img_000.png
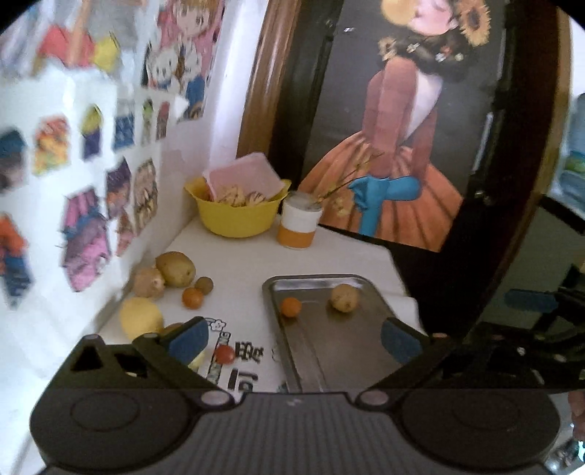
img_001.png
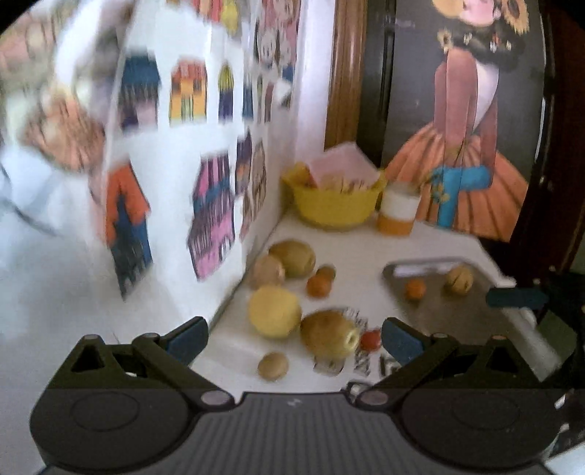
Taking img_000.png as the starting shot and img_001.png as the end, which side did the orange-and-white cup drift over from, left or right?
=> Left
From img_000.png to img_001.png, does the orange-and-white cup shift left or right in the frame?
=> Right
